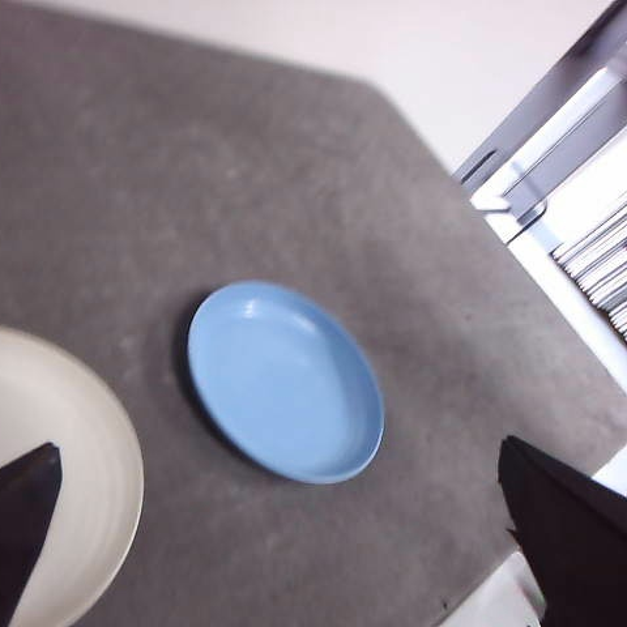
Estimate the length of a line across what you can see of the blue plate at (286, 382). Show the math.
True size ≈ 19.5 cm
Edge pixels: (205, 302), (367, 464)
Size in the image = √((367 - 205)² + (464 - 302)²) = 229 px
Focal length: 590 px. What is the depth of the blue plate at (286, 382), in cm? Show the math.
Distance = focal length · true size / size in the image = 590 · 19.5 / 229 = 50.2 cm
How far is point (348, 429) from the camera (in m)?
0.534
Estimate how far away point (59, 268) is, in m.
0.481
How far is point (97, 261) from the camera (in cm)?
50.7
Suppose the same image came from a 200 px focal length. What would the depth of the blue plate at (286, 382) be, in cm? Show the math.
Distance = focal length · true size / size in the image = 200 · 19.5 / 229 = 17.0 cm
